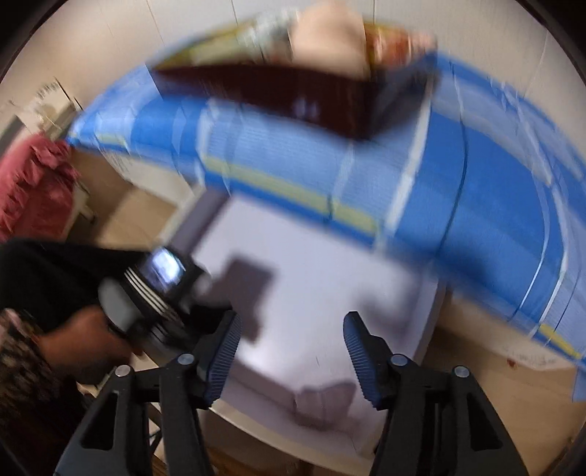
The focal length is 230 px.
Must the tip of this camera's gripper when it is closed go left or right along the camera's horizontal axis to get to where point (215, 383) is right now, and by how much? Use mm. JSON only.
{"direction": "left", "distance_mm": 29}

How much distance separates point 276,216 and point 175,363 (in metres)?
0.393

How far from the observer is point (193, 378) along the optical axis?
65mm

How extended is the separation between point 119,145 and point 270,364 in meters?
0.437

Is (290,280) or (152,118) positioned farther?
(290,280)

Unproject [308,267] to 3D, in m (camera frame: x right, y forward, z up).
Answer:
(0.030, 0.399, -0.021)

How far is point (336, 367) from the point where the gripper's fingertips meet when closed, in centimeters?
25.8

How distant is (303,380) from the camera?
0.330m

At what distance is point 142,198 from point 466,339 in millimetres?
1100

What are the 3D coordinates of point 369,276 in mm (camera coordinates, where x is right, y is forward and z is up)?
(138, 387, -38)

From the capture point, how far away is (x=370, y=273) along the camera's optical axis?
38.9 centimetres

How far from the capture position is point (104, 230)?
699 mm

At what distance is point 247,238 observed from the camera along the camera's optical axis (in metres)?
0.432

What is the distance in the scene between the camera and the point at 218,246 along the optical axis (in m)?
0.430

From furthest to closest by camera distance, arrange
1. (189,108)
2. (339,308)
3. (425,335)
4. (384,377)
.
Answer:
(339,308)
(425,335)
(189,108)
(384,377)

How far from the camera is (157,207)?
0.710 m

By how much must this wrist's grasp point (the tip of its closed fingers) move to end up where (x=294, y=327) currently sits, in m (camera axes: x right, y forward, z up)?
(0.003, 0.236, -0.084)

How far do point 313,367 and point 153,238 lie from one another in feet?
2.113

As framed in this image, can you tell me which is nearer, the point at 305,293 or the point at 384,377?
the point at 384,377

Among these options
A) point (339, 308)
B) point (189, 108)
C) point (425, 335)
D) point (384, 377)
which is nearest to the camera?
point (384, 377)

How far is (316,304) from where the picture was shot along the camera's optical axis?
0.374 metres

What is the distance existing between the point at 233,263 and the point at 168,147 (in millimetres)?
254

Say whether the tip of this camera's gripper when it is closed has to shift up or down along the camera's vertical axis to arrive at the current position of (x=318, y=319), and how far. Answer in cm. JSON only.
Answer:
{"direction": "down", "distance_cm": 7.0}

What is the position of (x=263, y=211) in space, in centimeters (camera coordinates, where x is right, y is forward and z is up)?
(-5.8, 45.3, 8.9)

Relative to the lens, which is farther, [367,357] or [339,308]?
[339,308]

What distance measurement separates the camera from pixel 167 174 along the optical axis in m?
0.411

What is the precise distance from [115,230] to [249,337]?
2.449ft
